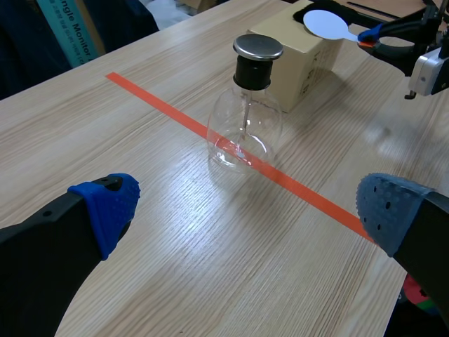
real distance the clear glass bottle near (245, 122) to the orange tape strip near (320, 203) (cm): 13.6
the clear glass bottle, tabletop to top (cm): 15.4
